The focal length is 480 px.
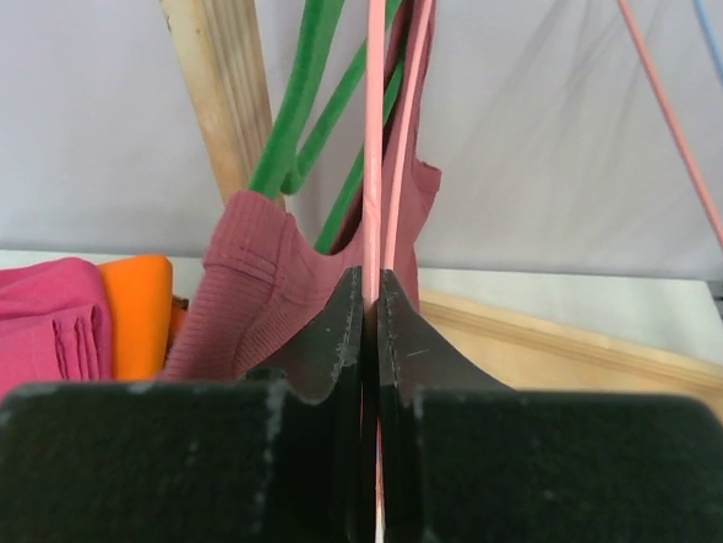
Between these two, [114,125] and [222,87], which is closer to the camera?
[222,87]

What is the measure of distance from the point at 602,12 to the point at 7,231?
652 mm

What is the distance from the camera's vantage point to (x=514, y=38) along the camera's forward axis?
0.366 meters

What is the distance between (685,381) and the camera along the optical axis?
552mm

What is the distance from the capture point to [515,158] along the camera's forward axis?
46.6 cm

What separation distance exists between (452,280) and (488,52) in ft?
1.102

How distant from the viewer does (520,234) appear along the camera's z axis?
56.5 centimetres

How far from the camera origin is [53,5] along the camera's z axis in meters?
0.352

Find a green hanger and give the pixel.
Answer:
(309,82)

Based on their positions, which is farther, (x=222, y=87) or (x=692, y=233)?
(x=692, y=233)

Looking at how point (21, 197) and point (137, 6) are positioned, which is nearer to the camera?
point (137, 6)

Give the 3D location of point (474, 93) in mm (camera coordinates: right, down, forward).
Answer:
(98, -154, 410)

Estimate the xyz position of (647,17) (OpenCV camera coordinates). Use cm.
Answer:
(21.3, -18.9, 34.8)

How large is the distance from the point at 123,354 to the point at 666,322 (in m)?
0.652

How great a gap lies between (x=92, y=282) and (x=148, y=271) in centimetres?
5.1

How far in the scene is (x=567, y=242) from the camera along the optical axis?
1.886ft

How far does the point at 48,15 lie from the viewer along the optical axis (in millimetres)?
358

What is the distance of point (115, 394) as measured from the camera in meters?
0.032
